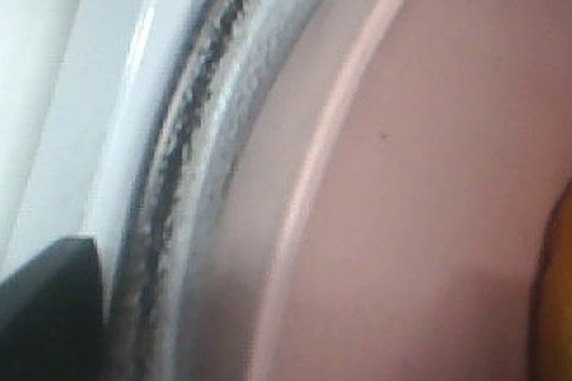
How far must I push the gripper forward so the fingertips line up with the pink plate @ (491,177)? 5.9 centimeters
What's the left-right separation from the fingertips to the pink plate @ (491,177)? right by 3.0 centimeters
